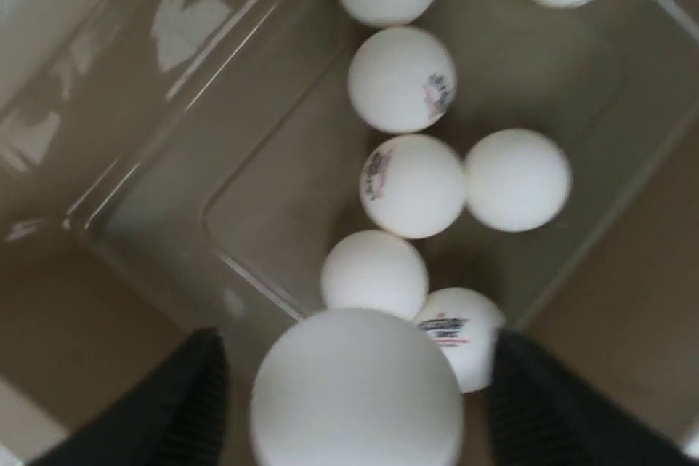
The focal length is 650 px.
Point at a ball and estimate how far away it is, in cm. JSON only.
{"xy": [402, 68], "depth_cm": 23.7}
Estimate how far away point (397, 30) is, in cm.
24.3
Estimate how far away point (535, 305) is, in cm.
27.5
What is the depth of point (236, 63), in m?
0.261
